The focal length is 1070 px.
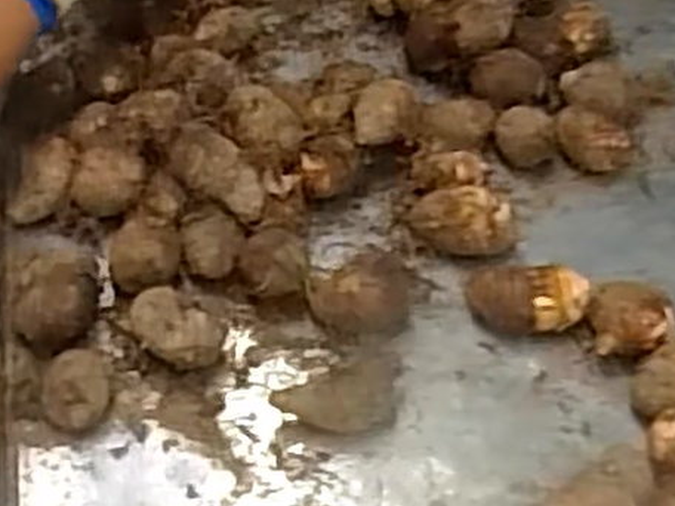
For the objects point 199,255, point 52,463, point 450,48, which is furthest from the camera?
point 450,48

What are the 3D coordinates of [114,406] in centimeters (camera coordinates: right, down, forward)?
(-13.0, 8.9, 61.4)

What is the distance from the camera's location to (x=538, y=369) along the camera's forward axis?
2.045 feet

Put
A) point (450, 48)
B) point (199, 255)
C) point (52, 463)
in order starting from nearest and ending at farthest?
1. point (52, 463)
2. point (199, 255)
3. point (450, 48)

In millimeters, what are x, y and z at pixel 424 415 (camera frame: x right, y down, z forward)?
(48, 90, 604)

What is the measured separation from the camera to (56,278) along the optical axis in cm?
60.9

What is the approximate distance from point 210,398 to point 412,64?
290 millimetres

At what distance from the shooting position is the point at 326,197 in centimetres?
69.4

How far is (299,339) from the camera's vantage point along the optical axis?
0.64 m

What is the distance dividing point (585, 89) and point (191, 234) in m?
0.28

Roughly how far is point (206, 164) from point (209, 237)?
0.145ft

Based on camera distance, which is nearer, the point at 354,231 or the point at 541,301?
the point at 541,301

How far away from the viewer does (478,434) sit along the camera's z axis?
0.60 meters

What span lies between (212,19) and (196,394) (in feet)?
1.00

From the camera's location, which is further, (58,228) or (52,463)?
(58,228)

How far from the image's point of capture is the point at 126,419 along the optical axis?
0.61 metres

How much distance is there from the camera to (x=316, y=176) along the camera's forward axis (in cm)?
67.9

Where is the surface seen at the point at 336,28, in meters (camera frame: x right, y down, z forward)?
(-0.001, -0.173, 0.819)

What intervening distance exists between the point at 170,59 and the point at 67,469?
0.29 metres

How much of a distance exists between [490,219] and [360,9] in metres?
0.26

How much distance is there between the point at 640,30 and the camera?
2.626 ft

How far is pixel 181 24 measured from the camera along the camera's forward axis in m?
0.77

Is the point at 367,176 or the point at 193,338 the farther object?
the point at 367,176
